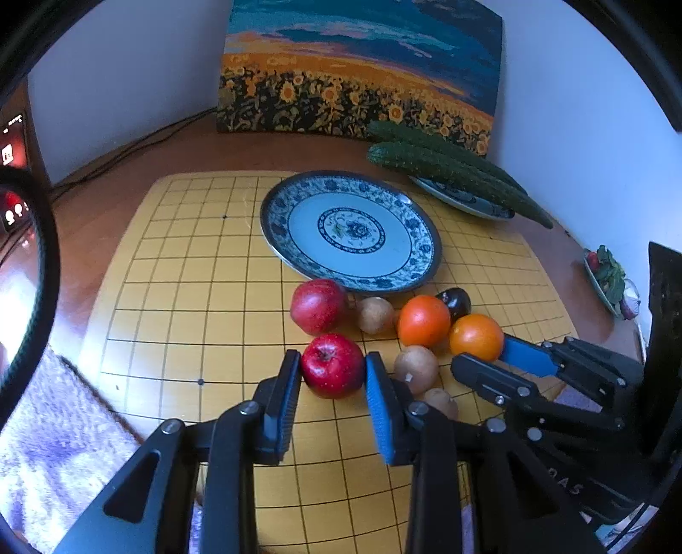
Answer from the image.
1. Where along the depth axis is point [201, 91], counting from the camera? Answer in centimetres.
roughly 29.9 centimetres
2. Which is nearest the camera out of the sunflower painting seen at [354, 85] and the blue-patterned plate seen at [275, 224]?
the blue-patterned plate
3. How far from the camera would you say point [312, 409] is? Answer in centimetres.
roughly 12.6 centimetres
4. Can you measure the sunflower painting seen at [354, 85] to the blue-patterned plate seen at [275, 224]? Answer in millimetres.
roughly 294 millimetres
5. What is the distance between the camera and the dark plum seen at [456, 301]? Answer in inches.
roughly 6.0 inches
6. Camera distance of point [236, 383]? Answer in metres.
roughly 0.126 metres
